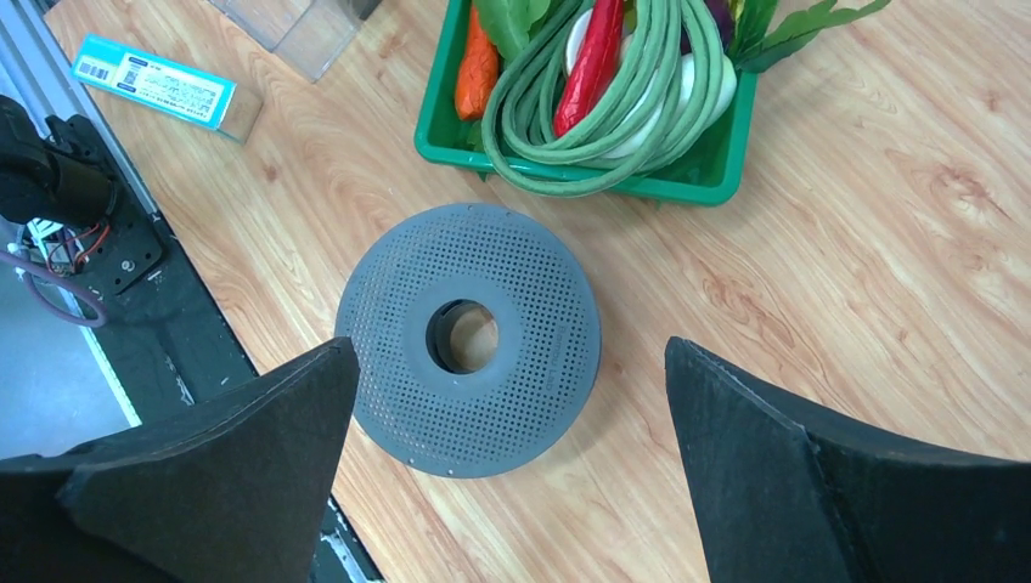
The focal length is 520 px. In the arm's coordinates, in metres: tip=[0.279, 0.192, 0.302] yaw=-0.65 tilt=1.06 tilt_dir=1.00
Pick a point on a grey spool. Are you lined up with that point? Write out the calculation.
Grey spool: pixel (460, 422)
Spot straight below the gripper: (549, 368)
Error right in the picture ≈ -0.065 m
Error up in the picture ≈ -0.037 m
Picture right, in the arm's axes = (cos(yaw), sin(yaw)) = (cos(-0.65), sin(-0.65)) = (0.796, -0.605)
Picture up, in the arm's axes = (-sin(yaw), cos(yaw)) = (0.605, 0.796)
Move = error right × picture right + error up × picture up = -0.065 × (0.796, -0.605) + (-0.037) × (0.605, 0.796) = (-0.074, 0.010) m
New position = tip + move = (0.279, 0.192) + (-0.074, 0.010) = (0.205, 0.202) m
Distance to move = √((-0.074)² + 0.010²) = 0.075 m
Lined up (within 0.02 m)? 0.075 ≥ 0.02, so no
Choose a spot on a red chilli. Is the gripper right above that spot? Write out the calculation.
Red chilli: pixel (596, 66)
Spot straight below the gripper: (549, 368)
Error right in the picture ≈ 0.038 m
Error up in the picture ≈ 0.219 m
Picture right, in the arm's axes = (cos(yaw), sin(yaw)) = (cos(-0.65), sin(-0.65)) = (0.796, -0.605)
Picture up, in the arm's axes = (-sin(yaw), cos(yaw)) = (0.605, 0.796)
Move = error right × picture right + error up × picture up = 0.038 × (0.796, -0.605) + 0.219 × (0.605, 0.796) = (0.163, 0.151) m
New position = tip + move = (0.279, 0.192) + (0.163, 0.151) = (0.442, 0.343) m
Distance to move = √(0.163² + 0.151²) = 0.222 m
Lined up (within 0.02 m)? 0.222 ≥ 0.02, so no
